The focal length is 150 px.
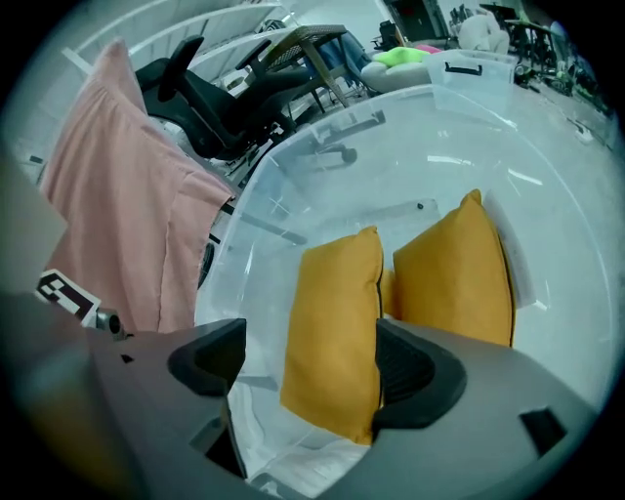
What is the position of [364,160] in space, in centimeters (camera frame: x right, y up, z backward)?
(23.9, 37.1, -56.2)

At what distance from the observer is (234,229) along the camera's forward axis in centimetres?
25.3

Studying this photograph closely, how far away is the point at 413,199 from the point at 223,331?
1.647 feet

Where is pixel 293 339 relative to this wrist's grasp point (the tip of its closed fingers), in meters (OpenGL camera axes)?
(-0.019, -0.101, -0.113)

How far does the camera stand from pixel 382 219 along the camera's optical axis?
1.325 ft

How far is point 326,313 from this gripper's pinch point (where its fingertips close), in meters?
0.12

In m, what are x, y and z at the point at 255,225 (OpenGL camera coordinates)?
(-0.115, 0.046, -0.302)

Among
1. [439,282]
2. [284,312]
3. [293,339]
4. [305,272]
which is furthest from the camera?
[284,312]

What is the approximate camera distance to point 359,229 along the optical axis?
0.43 m

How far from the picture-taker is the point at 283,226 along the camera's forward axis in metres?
0.42

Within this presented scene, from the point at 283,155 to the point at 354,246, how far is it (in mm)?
284

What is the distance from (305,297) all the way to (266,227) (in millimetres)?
189

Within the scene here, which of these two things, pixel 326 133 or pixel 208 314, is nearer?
pixel 208 314

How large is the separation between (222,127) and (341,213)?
1.688 ft

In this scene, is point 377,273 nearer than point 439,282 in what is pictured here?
No

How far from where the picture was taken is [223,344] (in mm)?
57

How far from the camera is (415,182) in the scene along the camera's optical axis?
0.39 metres

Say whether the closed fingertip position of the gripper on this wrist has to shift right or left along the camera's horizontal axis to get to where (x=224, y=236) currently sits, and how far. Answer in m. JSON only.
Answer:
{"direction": "left", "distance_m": 0.145}

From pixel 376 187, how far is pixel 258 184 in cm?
38.5

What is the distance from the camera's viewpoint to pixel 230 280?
0.24 metres

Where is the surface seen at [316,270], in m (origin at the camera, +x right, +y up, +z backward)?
(0.013, -0.042, -0.258)

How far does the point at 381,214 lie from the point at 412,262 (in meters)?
0.26

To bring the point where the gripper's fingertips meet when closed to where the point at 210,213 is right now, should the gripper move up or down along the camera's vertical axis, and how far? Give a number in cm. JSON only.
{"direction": "up", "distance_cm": 12.9}

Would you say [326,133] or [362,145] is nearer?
[326,133]

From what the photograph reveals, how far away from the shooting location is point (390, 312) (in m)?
0.25

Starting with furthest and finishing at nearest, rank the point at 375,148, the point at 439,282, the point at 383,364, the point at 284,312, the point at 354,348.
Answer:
the point at 375,148 → the point at 284,312 → the point at 354,348 → the point at 439,282 → the point at 383,364

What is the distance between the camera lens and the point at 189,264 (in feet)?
0.89
